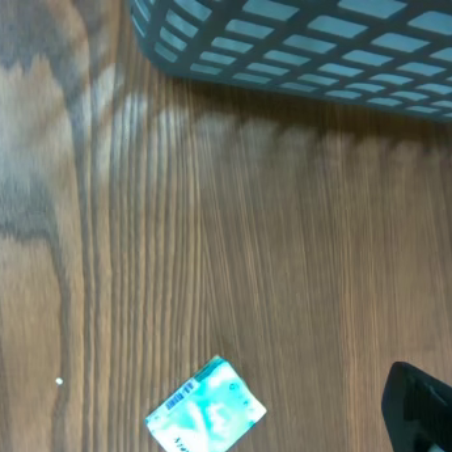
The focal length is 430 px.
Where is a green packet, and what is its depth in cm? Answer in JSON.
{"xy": [203, 413], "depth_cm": 30.6}
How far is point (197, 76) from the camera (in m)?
0.303
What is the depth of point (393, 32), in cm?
19.6
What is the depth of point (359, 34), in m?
0.203
